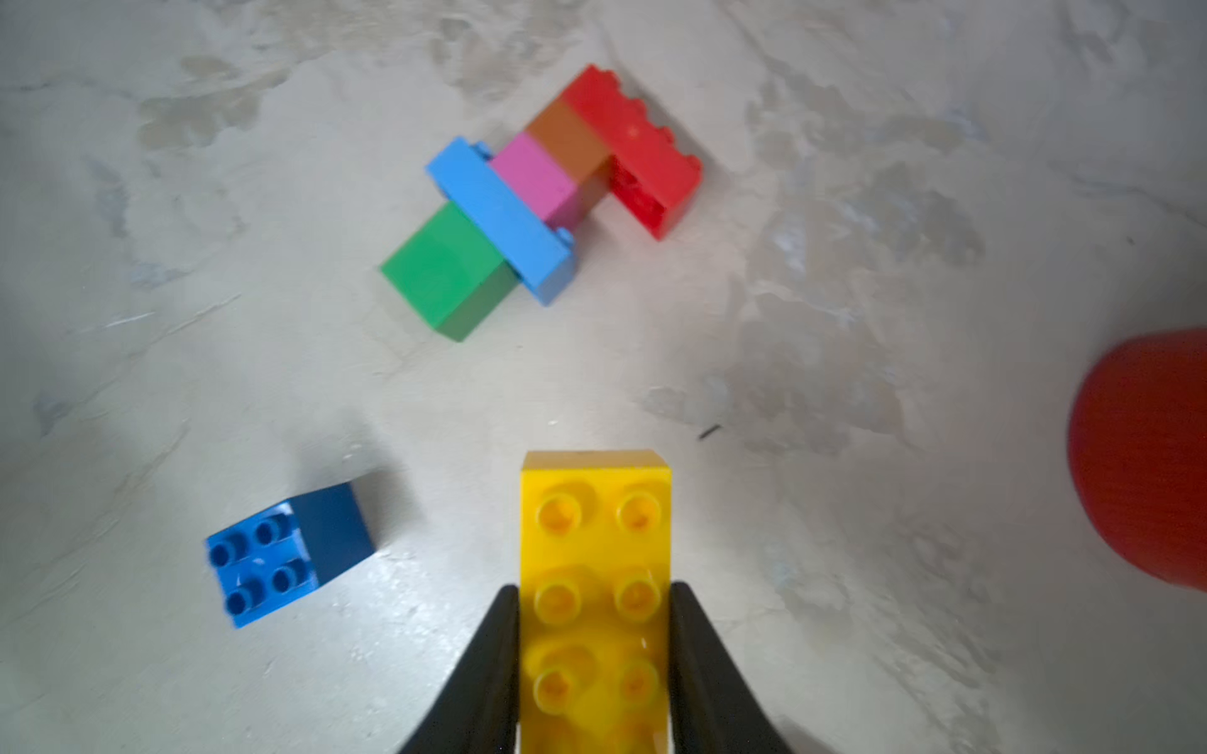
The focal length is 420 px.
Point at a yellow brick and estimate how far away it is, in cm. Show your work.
Pixel: (597, 496)
Edge pixels: (521, 601), (667, 603)
Span in pixels = sqrt((667 - 521)^2 + (603 - 601)^2) = 146 px
True span ≈ 3.0 cm
Distance = focal length * true span / span in pixels = 420 * 3.0 / 146 = 8.6 cm
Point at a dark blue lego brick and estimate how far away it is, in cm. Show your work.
Pixel: (274, 556)
Edge pixels: (268, 508), (310, 592)
Span in pixels = sqrt((310 - 268)^2 + (592 - 508)^2) = 94 px
True span ≈ 3.2 cm
Distance = focal length * true span / span in pixels = 420 * 3.2 / 94 = 14.3 cm
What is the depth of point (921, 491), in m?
0.191
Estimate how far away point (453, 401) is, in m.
0.194
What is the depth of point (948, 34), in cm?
21.4
